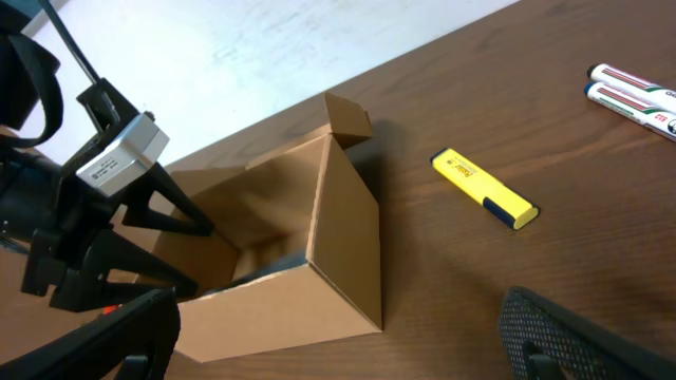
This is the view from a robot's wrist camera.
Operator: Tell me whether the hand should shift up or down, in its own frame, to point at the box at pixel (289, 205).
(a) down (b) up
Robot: (a) down
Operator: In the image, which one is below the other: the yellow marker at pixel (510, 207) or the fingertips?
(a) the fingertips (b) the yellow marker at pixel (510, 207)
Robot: (a) the fingertips
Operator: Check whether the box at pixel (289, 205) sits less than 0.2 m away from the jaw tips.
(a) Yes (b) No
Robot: (b) No
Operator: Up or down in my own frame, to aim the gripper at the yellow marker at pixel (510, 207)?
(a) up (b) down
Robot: (b) down
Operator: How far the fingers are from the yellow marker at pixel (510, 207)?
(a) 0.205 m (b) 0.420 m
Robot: (a) 0.205 m
